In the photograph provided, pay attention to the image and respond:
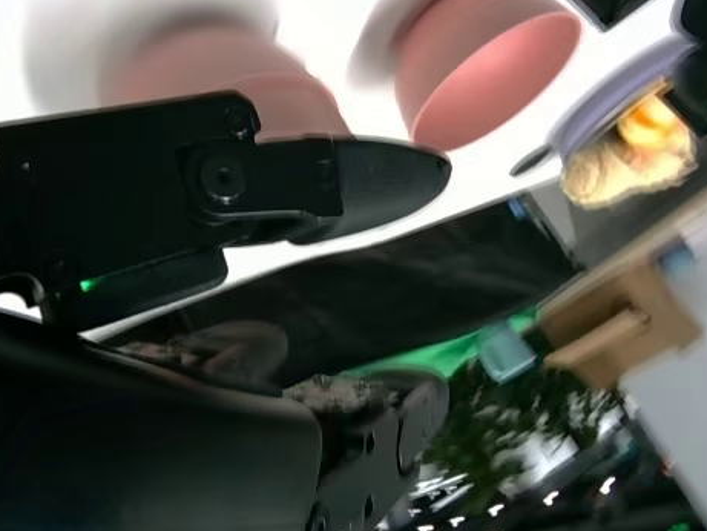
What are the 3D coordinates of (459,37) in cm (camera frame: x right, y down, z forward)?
(5.8, -12.5, 33.4)

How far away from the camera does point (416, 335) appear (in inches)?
37.92

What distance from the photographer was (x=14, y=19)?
24.0cm

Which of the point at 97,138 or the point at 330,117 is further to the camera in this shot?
the point at 330,117

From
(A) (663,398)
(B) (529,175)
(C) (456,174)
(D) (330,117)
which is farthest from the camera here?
(A) (663,398)

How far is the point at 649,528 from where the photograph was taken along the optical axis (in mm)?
3696

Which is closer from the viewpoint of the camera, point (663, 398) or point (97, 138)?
point (97, 138)

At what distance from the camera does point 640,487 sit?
374.7cm

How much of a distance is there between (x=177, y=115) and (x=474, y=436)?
3237mm

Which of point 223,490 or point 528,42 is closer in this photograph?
point 223,490

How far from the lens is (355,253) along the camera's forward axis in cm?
97.2

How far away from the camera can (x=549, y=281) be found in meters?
1.016

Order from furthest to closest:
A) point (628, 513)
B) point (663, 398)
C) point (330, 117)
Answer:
point (628, 513)
point (663, 398)
point (330, 117)

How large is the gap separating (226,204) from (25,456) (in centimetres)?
4.3

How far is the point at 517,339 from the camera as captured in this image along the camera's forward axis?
40.28 inches

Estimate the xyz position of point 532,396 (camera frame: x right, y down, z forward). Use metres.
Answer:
(0.891, 0.653, 3.024)

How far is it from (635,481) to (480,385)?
4.910 ft

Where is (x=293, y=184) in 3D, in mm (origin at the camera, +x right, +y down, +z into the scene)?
(-9, -12, 94)

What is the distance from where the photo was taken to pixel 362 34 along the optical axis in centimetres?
36.3

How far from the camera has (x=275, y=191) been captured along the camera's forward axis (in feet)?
0.301

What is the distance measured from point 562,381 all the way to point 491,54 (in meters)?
2.846

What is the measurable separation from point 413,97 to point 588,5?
0.403 feet

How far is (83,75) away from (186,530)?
27.0cm
